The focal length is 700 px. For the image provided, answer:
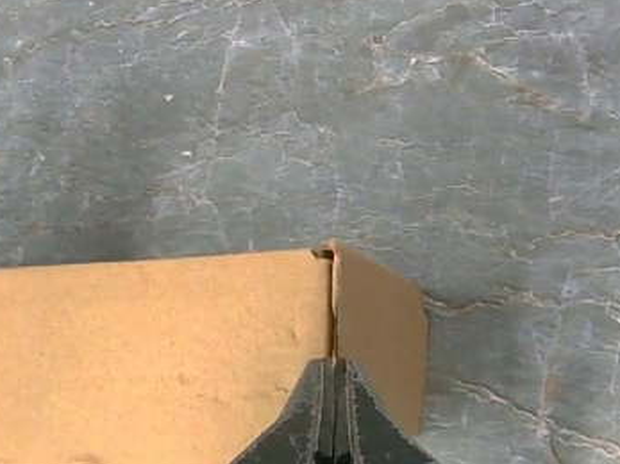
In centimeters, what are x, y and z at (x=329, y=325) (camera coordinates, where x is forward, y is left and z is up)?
(15.3, -0.4, -2.1)

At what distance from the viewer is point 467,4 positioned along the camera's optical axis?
25.6 centimetres

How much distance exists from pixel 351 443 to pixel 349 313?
0.208 feet

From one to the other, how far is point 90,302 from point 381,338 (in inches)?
2.95

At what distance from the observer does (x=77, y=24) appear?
31.6 centimetres

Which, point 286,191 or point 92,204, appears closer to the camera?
point 286,191

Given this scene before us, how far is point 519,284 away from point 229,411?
4.58 inches

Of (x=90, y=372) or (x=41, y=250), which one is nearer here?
(x=90, y=372)

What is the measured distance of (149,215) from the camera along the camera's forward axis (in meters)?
0.283

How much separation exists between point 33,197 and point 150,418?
0.575ft

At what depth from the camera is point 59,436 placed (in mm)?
168

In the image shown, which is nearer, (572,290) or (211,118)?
(572,290)

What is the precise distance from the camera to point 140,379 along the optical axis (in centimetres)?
16.4

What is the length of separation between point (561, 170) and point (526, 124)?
0.021 m

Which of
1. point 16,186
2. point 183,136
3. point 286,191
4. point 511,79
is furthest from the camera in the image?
point 16,186

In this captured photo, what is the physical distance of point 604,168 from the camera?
0.227 m

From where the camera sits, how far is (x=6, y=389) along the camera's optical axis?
0.581 ft

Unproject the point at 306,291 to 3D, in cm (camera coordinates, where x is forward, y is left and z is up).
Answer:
(15.5, 0.1, -1.3)

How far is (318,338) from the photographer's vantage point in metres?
0.152

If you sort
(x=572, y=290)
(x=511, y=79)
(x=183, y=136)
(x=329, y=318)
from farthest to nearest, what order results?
(x=183, y=136) → (x=511, y=79) → (x=572, y=290) → (x=329, y=318)

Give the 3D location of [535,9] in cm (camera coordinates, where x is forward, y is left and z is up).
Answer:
(24.7, -7.9, 7.7)

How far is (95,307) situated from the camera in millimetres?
173

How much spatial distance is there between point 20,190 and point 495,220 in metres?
0.202
